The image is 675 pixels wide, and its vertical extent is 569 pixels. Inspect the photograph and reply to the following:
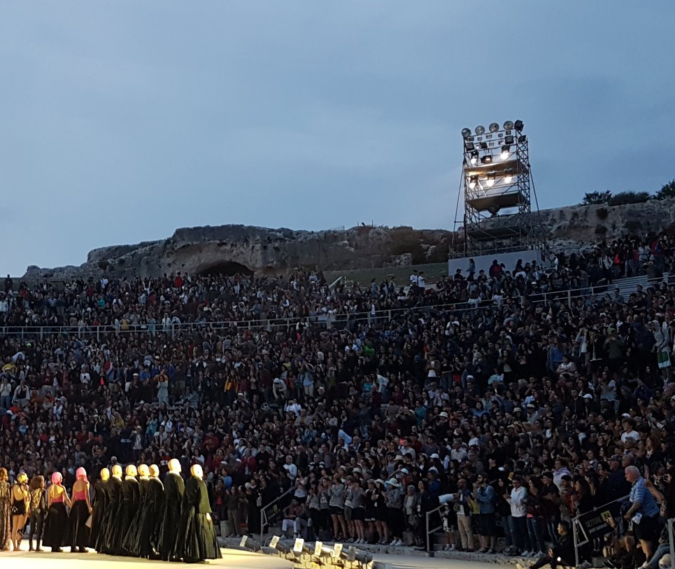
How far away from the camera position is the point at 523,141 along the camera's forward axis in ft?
134

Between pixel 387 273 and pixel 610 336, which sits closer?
pixel 610 336

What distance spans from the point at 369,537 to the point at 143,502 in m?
5.83

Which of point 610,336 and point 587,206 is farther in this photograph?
point 587,206

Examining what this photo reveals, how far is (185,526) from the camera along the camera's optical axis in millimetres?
15684

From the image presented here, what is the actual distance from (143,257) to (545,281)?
848 inches

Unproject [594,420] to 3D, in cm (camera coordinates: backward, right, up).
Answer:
(-1833, 454, -242)

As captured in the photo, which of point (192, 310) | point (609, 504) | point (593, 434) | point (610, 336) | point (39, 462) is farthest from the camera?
point (192, 310)

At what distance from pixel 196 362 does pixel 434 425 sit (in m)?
10.6

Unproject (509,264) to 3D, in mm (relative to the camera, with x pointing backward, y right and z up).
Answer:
(-34389, 5668, 643)

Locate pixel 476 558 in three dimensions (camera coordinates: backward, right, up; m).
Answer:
(-17.80, 2.43, -4.81)

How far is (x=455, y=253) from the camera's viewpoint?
3896 cm

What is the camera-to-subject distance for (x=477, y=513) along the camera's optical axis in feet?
59.4

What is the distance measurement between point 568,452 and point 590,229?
2232 centimetres

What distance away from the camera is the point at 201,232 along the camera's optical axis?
4342cm

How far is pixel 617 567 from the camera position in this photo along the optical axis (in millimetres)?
13976

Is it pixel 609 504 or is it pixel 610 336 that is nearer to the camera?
pixel 609 504

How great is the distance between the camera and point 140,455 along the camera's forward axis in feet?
87.4

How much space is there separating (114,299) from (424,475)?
748 inches

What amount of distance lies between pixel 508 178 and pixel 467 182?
1647 millimetres

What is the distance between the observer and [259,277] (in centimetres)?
3963

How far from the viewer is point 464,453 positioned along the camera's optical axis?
19963mm

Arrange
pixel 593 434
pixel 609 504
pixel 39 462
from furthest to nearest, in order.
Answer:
pixel 39 462
pixel 593 434
pixel 609 504
